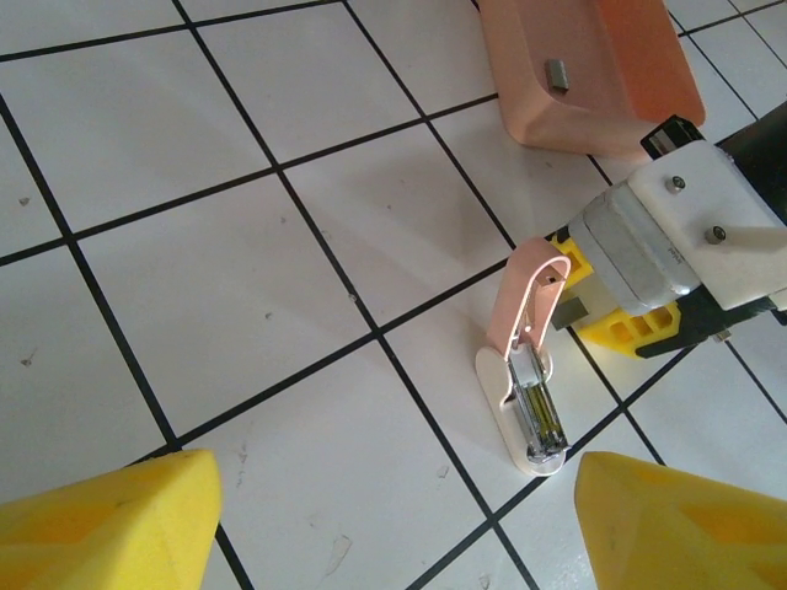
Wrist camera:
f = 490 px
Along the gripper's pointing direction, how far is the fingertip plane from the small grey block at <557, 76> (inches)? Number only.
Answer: 11.9
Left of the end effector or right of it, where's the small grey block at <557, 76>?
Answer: right
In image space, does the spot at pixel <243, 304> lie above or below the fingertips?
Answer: above
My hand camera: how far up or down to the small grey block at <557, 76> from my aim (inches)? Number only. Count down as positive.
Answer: -2.4
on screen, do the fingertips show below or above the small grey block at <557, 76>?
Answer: below
